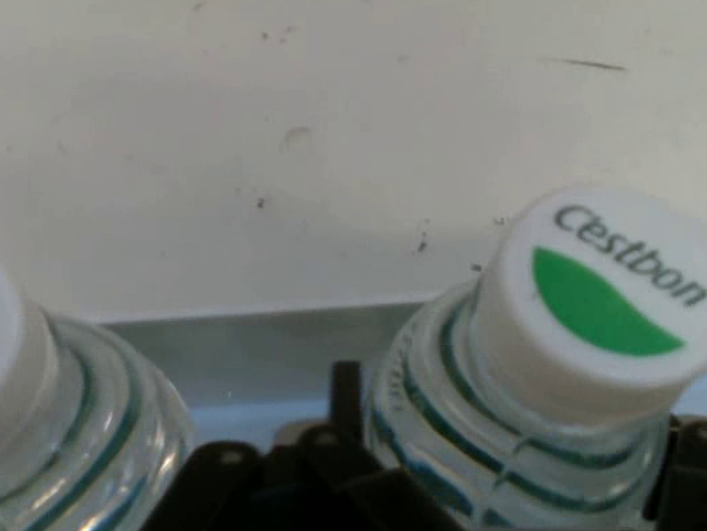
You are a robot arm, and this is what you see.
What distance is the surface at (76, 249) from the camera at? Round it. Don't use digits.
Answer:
Thirty-two centimetres.
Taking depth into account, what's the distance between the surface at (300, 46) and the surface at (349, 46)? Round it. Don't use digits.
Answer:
Two centimetres.
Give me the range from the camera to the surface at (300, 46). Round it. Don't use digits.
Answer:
Thirty-eight centimetres.
